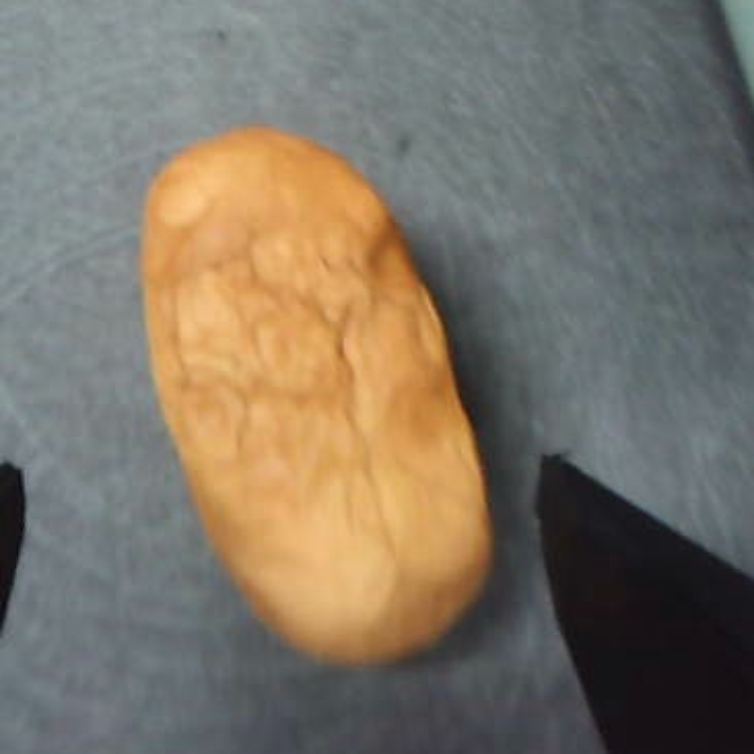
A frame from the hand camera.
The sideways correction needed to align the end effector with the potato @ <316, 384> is 0.5 cm right.
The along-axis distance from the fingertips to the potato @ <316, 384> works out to 3.0 cm.
